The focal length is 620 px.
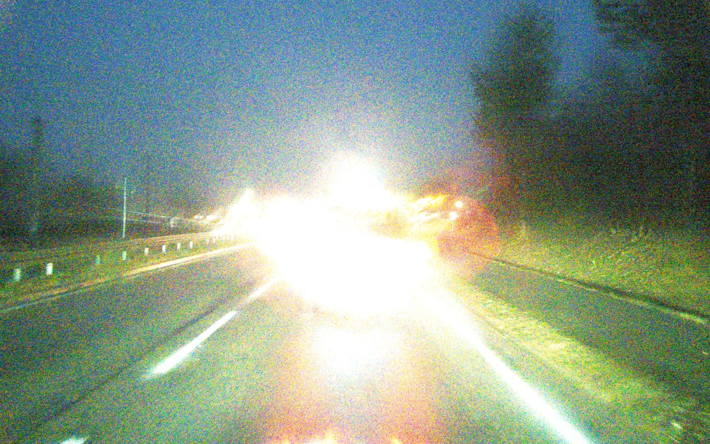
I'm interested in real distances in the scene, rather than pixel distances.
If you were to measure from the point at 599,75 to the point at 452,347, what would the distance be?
1606 centimetres

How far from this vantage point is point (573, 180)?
23427 mm

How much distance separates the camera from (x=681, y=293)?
41.6 feet

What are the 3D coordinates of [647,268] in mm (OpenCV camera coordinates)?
(7280, 1091, 15354)

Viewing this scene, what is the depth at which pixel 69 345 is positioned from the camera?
767cm

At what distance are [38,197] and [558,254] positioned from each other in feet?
58.3

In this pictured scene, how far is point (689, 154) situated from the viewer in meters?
15.8

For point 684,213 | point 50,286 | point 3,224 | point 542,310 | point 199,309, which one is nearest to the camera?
point 542,310

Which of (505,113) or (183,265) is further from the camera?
(505,113)

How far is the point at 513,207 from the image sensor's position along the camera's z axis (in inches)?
1278

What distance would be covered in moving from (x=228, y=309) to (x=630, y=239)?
520 inches

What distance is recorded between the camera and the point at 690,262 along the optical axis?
556 inches

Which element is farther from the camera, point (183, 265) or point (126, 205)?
point (183, 265)

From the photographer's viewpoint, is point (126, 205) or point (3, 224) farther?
point (3, 224)

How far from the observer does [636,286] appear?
47.6 ft

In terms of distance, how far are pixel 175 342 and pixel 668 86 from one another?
14502 millimetres

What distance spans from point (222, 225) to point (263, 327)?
2545cm

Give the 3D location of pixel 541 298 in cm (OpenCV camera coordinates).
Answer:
(344, 135, 1142)

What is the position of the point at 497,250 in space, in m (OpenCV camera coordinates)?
(6.52, 1.25, 28.31)

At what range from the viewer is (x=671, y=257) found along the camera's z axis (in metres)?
15.3

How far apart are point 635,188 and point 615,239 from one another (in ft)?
8.17

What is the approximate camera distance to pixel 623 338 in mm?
7715

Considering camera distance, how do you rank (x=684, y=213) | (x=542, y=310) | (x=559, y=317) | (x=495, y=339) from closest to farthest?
(x=495, y=339) < (x=559, y=317) < (x=542, y=310) < (x=684, y=213)
